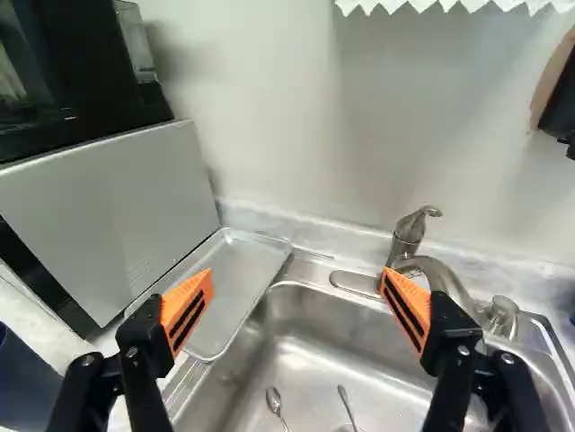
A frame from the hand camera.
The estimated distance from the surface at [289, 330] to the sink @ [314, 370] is 110 millimeters.
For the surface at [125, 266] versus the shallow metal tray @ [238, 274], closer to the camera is the surface at [125, 266].
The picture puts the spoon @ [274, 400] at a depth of 487 millimeters.
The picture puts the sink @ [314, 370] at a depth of 541 millimeters.
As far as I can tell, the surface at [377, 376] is 514 millimeters from the camera.
